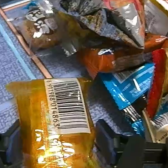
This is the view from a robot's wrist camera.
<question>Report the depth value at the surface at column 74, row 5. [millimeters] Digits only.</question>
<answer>158</answer>
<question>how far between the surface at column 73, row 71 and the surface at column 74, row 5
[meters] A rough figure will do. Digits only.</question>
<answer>0.07</answer>
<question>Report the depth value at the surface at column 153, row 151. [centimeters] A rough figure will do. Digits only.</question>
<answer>9</answer>
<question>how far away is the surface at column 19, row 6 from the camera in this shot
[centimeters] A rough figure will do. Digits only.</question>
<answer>27</answer>
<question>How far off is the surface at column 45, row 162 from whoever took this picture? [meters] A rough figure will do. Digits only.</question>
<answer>0.10</answer>
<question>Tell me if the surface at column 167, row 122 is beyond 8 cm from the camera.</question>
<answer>Yes</answer>
